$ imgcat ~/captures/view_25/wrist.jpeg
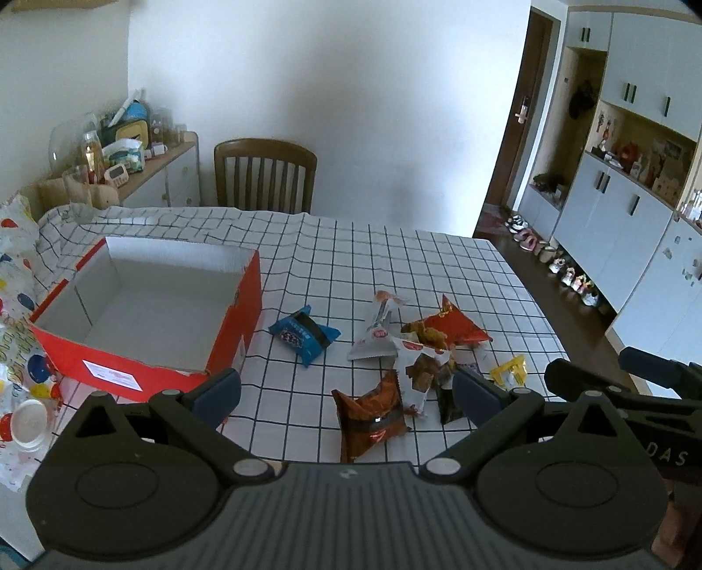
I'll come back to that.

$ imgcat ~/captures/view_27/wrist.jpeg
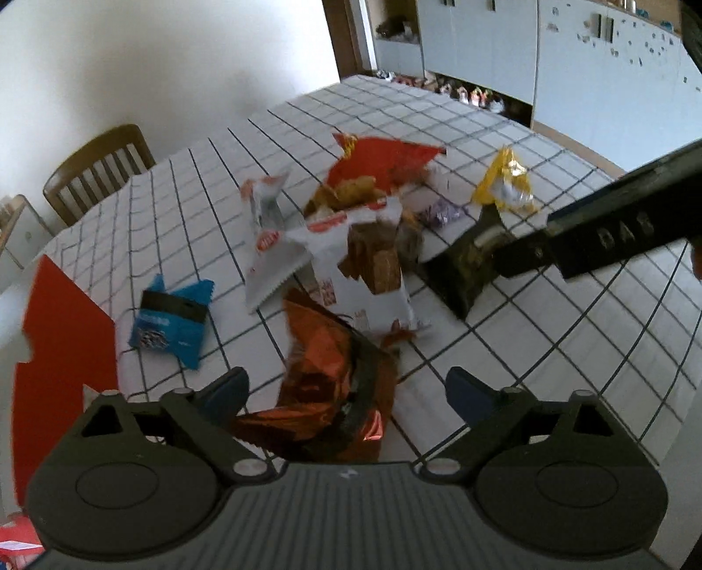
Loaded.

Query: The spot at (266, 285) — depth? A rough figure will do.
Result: 235 mm
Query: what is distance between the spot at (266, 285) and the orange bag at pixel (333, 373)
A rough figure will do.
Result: 118 mm
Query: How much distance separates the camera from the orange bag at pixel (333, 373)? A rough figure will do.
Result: 137 mm
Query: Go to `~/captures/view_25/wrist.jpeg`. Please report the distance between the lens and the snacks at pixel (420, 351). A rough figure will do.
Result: 396 mm
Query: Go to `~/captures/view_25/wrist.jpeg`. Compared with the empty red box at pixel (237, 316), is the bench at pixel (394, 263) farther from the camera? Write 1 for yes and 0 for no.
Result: 1
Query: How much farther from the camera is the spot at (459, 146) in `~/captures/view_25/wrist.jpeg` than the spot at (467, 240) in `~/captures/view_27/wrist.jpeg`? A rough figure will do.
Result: 1022 mm
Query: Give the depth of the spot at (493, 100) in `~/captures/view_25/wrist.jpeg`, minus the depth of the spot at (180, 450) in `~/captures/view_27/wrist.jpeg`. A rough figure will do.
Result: 1022 mm
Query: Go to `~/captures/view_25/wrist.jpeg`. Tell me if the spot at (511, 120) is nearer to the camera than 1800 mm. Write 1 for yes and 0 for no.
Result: 0
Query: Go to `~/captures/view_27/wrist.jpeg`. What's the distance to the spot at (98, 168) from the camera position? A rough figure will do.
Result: 814 mm
